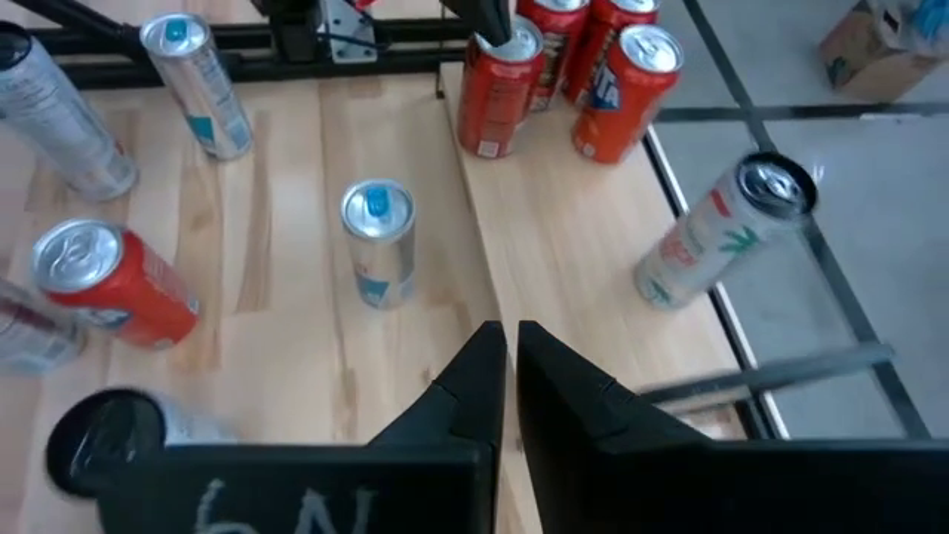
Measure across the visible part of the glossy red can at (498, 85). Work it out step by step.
Actual size ≈ 5.8 cm
Edge pixels: (463, 80), (529, 91)
Apparent size = sqrt((529 - 463)^2 + (91 - 80)^2) = 67 px
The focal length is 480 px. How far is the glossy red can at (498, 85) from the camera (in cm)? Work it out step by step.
Depth = focal length * actual size / apparent size = 480 * 5.8 / 67 = 41.6 cm
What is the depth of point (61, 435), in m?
0.236
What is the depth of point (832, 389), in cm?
136.9
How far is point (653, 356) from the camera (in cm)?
40.6
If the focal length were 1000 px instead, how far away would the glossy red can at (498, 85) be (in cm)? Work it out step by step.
Depth = focal length * actual size / apparent size = 1000 * 5.8 / 67 = 86.6 cm
